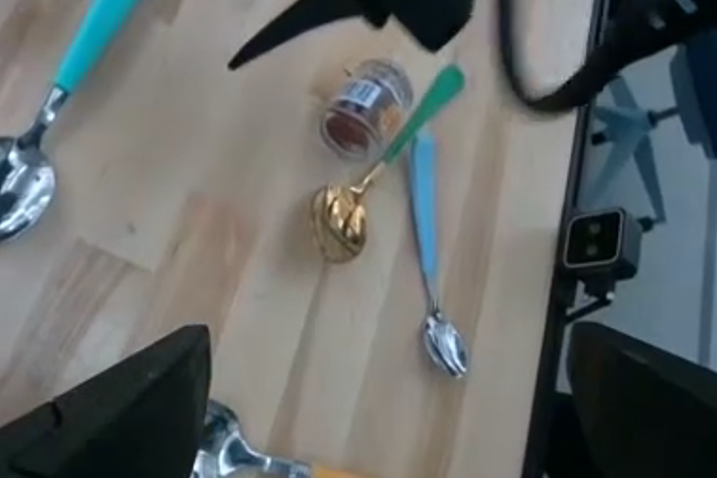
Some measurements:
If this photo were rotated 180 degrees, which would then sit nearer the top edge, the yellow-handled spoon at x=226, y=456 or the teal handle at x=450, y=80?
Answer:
the yellow-handled spoon
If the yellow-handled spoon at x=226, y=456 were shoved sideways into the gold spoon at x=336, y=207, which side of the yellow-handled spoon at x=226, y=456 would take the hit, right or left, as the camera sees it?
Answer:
right
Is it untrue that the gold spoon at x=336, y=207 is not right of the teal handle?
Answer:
no
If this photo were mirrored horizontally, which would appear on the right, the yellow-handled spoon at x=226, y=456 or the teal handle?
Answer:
the yellow-handled spoon
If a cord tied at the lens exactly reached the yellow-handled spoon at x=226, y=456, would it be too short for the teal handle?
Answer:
yes
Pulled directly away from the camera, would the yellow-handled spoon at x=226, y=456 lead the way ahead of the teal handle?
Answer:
no
